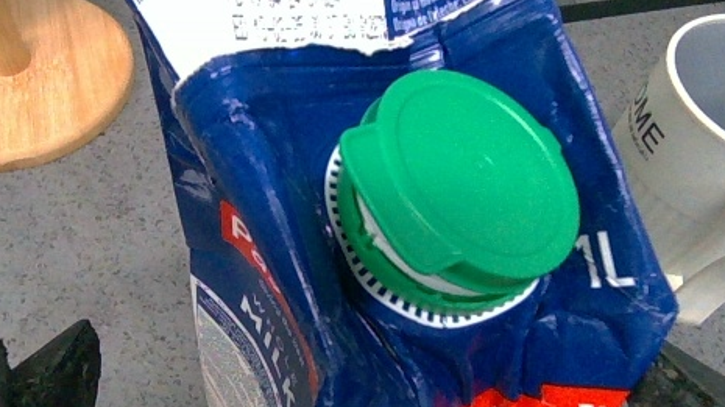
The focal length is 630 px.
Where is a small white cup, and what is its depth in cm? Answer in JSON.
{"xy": [705, 138], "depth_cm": 22.0}
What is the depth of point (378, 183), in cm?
6.8
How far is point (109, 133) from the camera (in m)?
0.330
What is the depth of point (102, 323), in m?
0.271
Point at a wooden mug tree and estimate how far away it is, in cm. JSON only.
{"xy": [14, 75], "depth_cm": 33.3}
